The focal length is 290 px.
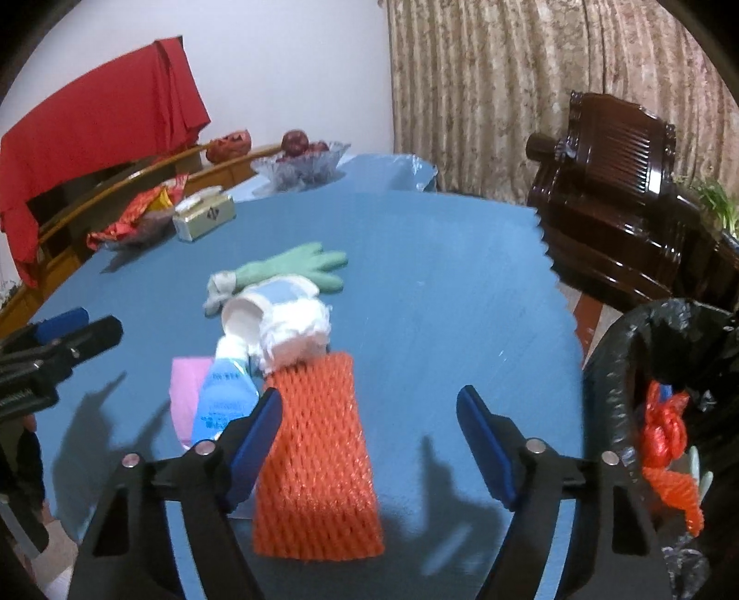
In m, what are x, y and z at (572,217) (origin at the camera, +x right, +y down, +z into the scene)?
(0.831, -0.400, 0.897)

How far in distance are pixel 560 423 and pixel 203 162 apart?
6.289ft

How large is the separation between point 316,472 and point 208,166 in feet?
5.664

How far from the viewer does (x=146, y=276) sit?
1.257 ft

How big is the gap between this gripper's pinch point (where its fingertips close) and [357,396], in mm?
59

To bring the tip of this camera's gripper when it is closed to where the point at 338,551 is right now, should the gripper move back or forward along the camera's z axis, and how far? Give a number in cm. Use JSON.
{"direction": "back", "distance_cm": 3.3}

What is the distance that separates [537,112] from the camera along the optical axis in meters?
1.287

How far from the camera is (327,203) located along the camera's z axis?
1.612 ft

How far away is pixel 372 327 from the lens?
0.235 m

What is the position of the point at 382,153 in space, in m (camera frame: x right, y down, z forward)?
(0.107, -1.434, 2.229)

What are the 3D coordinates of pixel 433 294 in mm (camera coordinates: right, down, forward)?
(60, -19, 261)

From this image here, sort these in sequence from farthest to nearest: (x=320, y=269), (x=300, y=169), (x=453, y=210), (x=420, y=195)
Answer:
(x=300, y=169)
(x=420, y=195)
(x=453, y=210)
(x=320, y=269)

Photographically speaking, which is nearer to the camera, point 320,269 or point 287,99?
point 320,269

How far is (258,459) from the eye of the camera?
3.19 inches

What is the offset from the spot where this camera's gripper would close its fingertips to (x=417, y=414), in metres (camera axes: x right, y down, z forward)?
(0.029, 0.026, 0.041)

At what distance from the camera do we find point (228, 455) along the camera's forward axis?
0.068m

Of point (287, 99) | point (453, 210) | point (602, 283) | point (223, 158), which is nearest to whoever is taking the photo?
point (453, 210)

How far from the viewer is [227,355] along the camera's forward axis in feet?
0.621

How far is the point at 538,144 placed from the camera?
2.839ft

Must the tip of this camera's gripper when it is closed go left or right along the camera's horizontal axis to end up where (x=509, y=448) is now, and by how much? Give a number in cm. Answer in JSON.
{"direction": "right", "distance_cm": 4.0}

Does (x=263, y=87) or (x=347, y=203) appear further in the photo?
(x=263, y=87)

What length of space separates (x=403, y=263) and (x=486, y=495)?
24.4 cm

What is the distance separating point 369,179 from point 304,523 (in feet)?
2.266

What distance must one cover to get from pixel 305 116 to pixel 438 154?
1108mm

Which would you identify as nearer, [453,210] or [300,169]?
[453,210]

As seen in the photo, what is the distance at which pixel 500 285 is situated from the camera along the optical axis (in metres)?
0.264

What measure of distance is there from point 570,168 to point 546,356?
61.23 inches
